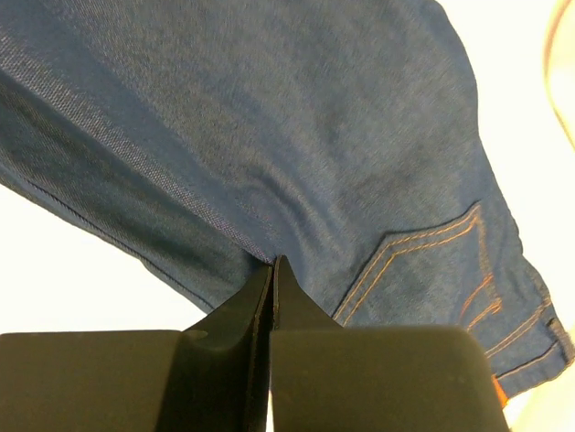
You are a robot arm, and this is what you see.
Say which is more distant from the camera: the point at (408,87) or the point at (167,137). point at (408,87)
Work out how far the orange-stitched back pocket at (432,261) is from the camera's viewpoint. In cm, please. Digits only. 20.8
